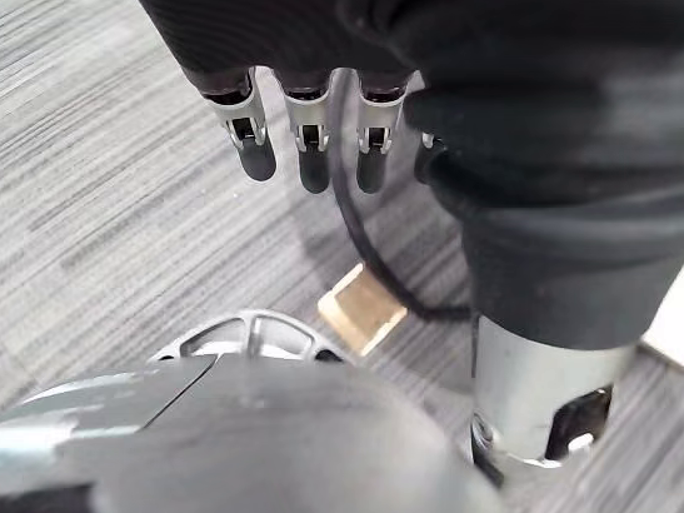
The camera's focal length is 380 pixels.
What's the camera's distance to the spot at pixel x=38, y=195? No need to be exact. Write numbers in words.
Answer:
Twenty-one inches.
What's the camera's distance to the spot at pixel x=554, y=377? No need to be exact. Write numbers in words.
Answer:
Five inches.
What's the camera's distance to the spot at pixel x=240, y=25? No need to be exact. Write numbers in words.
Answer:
Three inches.
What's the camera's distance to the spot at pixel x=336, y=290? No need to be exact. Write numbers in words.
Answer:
Twenty-two inches.
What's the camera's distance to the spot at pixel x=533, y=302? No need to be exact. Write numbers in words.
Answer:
Three inches.
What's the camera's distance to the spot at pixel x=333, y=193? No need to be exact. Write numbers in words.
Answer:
Twenty-three inches.
